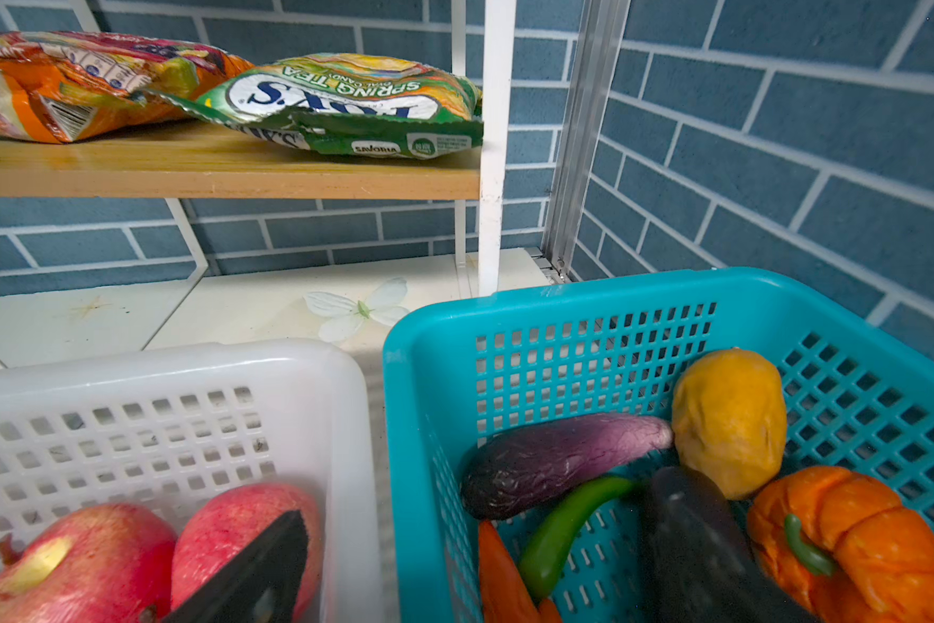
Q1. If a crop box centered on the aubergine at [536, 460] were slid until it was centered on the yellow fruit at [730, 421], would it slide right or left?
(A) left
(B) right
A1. B

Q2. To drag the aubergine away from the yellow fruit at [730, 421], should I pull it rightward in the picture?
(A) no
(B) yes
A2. A

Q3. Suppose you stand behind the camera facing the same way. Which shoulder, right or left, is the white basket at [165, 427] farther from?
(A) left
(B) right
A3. B

